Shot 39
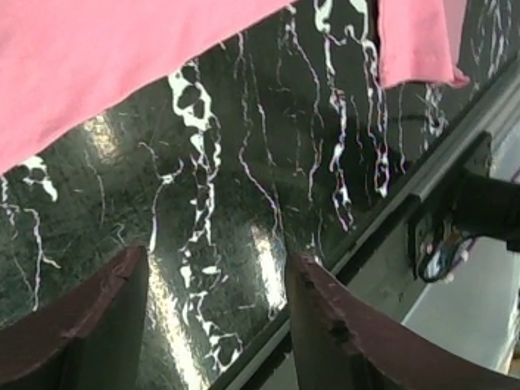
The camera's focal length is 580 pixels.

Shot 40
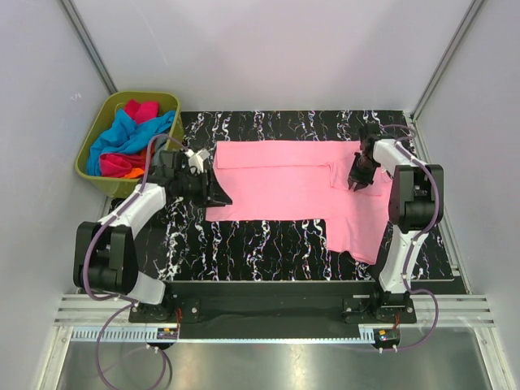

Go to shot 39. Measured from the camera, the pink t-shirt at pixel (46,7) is 0.216 m away.
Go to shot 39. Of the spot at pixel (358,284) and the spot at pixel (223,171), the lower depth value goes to the spot at pixel (223,171).
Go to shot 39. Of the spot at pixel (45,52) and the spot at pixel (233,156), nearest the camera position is the spot at pixel (45,52).
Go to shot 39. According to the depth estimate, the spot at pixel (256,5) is 0.313 m from the camera.
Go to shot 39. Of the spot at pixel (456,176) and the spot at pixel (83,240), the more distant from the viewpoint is the spot at pixel (456,176).
